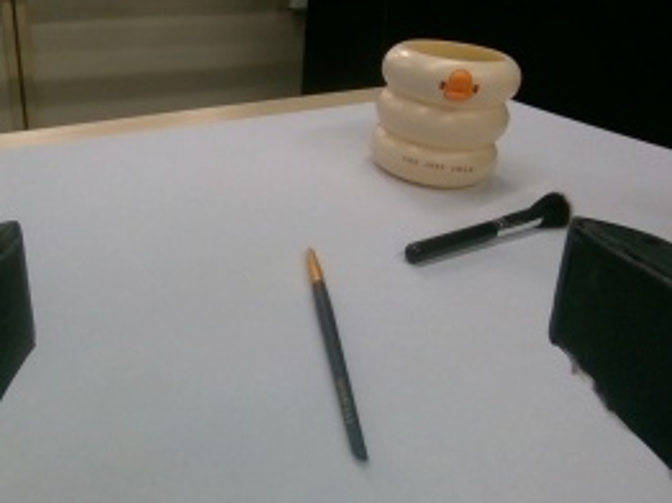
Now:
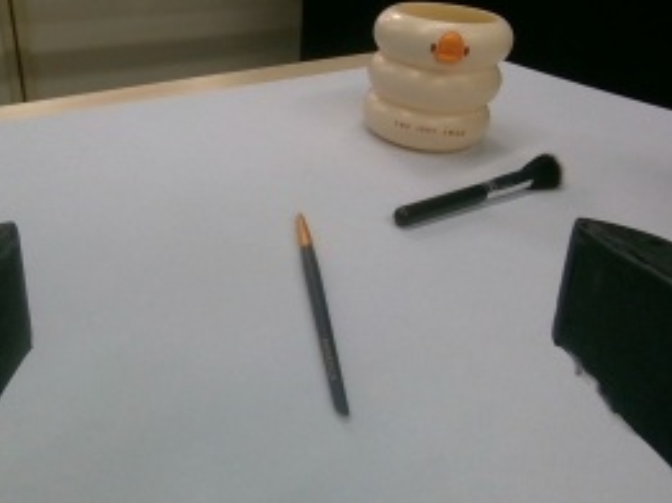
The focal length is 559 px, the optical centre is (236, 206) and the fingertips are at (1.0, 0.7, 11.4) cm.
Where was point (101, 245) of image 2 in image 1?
[107, 273]
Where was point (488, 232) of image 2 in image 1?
[499, 270]
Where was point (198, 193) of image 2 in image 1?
[206, 225]
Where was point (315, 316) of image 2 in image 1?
[328, 353]
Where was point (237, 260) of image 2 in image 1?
[246, 294]
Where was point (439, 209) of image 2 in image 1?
[451, 245]
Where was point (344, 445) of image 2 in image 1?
[363, 491]
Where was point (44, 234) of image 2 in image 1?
[49, 259]
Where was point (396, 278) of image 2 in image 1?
[409, 316]
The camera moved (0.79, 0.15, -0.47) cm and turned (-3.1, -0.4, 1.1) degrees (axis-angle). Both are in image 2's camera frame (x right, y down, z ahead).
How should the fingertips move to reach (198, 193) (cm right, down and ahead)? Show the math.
In image 1: (206, 225)
Lens distortion: small
Corrected for the turn = (206, 225) rotated by (3.1, 0.4, -1.1) degrees = (210, 195)
Parallax in x = 210 - 198 = 12 px
Pixels from centre = 210 - 236 = -26 px
Depth = (focal length * move right - pixels from centre * move ahead) / parallax = (559 * 0.79 - (-26) * (-0.47)) / 12 = (441.61 - 12.22) / 12 = 429.39 / 12 = 35.8 cm
Right of the camera = (x - centre x) * depth / focal length = (198 - 236) * 35.8 / 559 = -2.4 cm
Down from the camera = (y - centre y) * depth / focal length = (193 - 206) * 35.8 / 559 = -0.8 cm
From the fingertips = (right, down, depth) - fingertips = (-2.4, -0.8, 35.8) - (1.0, 0.7, 11.4) = (-3.4, -1.5, 24.4) cm
Between the fingers? no
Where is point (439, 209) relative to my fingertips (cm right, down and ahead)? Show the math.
In image 1: (451, 245)
Lens distortion: small
Corrected for the turn = (451, 245) rotated by (3.1, 0.4, -1.1) degrees = (455, 211)
Parallax in x = 455 - 439 = 16 px
Pixels from centre = 455 - 236 = 219 px
Depth = (focal length * move right - pixels from centre * move ahead) / parallax = (559 * 0.79 - 219 * (-0.47)) / 16 = (441.61 - (-102.93)) / 16 = 544.54 / 16 = 34.0 cm
Right of the camera = (x - centre x) * depth / focal length = (439 - 236) * 34.0 / 559 = 12.3 cm
Down from the camera = (y - centre y) * depth / focal length = (209 - 206) * 34.0 / 559 = 0.2 cm
From the fingertips = (right, down, depth) - fingertips = (12.3, 0.2, 34.0) - (1.0, 0.7, 11.4) = (11.3, -0.5, 22.6) cm
Between the fingers? no
